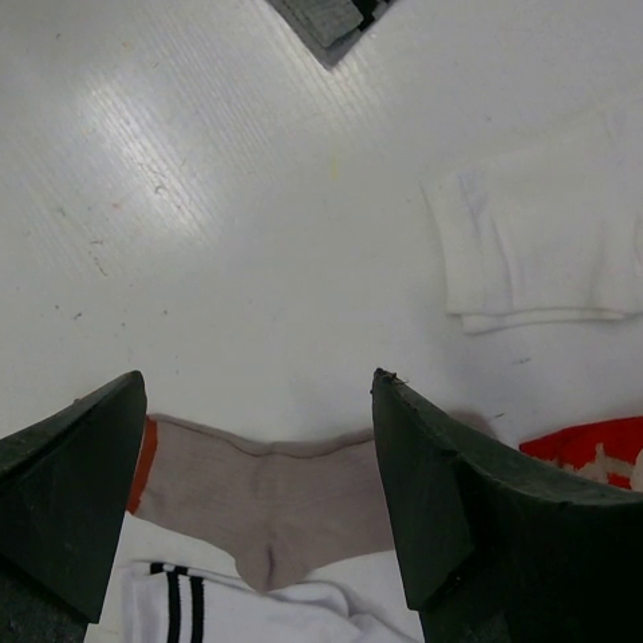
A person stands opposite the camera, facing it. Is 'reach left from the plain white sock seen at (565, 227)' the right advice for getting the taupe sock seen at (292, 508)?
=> no
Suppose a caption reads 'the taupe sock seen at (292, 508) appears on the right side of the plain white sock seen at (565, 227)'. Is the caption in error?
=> yes
